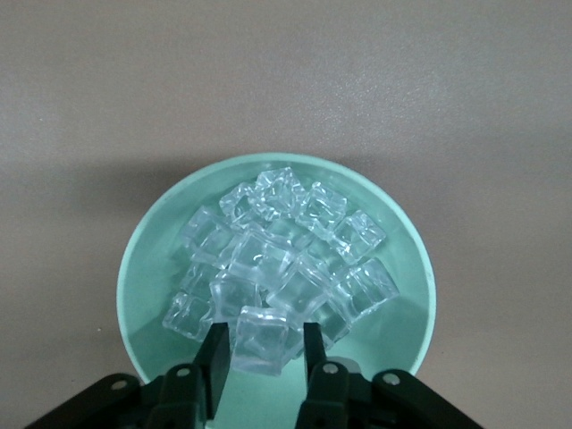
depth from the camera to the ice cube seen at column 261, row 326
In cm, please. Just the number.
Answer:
15.8
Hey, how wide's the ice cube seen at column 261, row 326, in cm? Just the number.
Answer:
2.3
